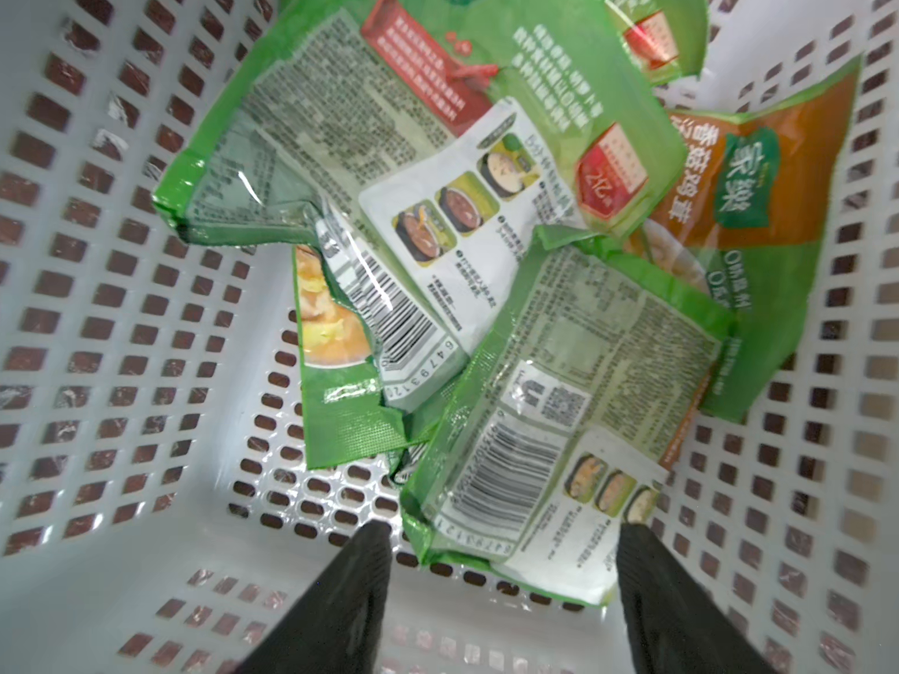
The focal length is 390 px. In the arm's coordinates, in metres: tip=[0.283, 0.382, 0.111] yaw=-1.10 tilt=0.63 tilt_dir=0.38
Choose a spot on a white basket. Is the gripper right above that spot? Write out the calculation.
White basket: at (150, 523)
Where the gripper would land: (496, 503)
Offset right in the image: about -0.142 m
Offset up in the image: about -0.019 m
Image right, in the arm's axes = (cos(yaw), sin(yaw)) = (cos(-1.10), sin(-1.10)) = (0.454, -0.891)
Image up, in the arm's axes = (-sin(yaw), cos(yaw)) = (0.891, 0.454)
Move = offset right * image right + offset up * image up = -0.142 * (0.454, -0.891) + (-0.019) * (0.891, 0.454) = (-0.081, 0.118) m
Target = tip + move = (0.283, 0.382) + (-0.081, 0.118) = (0.202, 0.500) m
Distance to move = sqrt((-0.081)^2 + 0.118^2) = 0.143 m
Lined up (within 0.02 m)? 0.143 >= 0.02, so no
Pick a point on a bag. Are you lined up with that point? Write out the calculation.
Bag: at (732, 232)
Where the gripper would land: (496, 503)
Offset right in the image: about 0.100 m
Offset up in the image: about 0.098 m
Image right, in the arm's axes = (cos(yaw), sin(yaw)) = (cos(-1.10), sin(-1.10)) = (0.454, -0.891)
Image up, in the arm's axes = (-sin(yaw), cos(yaw)) = (0.891, 0.454)
Move = offset right * image right + offset up * image up = 0.100 * (0.454, -0.891) + 0.098 * (0.891, 0.454) = (0.133, -0.045) m
Target = tip + move = (0.283, 0.382) + (0.133, -0.045) = (0.416, 0.337) m
Distance to move = sqrt(0.133^2 + (-0.045)^2) = 0.140 m
Lined up (within 0.02 m)? 0.140 >= 0.02, so no
